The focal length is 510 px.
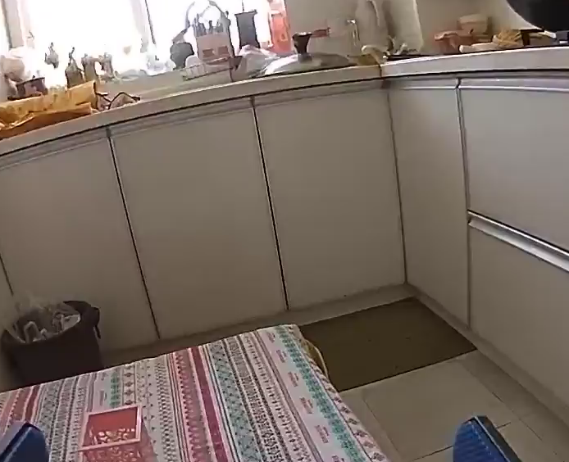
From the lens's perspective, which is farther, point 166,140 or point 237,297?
point 237,297

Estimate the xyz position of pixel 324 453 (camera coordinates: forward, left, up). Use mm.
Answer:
(597, -53, -280)

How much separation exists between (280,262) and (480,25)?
3.630ft

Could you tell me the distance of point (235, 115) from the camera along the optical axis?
1382mm

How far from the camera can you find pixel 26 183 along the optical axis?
1288 mm

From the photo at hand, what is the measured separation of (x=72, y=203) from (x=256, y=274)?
1.898 feet

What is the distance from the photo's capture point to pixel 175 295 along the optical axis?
146.8 centimetres

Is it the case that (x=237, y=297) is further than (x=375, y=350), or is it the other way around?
(x=237, y=297)

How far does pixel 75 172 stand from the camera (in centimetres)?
131.5

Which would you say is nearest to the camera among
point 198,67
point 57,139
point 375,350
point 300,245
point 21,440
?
point 21,440

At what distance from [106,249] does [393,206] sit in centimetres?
87.0

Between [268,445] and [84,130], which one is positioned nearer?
[268,445]

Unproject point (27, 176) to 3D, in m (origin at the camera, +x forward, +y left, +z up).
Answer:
(1.286, 0.714, 0.168)

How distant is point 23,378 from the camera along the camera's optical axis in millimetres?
1182

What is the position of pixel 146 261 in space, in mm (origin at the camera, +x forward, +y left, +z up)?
(1423, 398, -85)

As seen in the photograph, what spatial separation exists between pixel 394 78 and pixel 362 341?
0.768 meters

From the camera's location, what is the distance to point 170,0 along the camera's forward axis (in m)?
1.885

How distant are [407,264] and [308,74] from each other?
66.8cm

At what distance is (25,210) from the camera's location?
130.5 centimetres

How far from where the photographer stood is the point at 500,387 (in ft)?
3.706

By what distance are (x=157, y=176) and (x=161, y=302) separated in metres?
0.377

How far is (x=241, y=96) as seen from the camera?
137.2 cm

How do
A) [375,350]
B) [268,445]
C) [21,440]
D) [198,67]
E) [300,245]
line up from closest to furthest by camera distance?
[21,440] < [268,445] < [375,350] < [300,245] < [198,67]
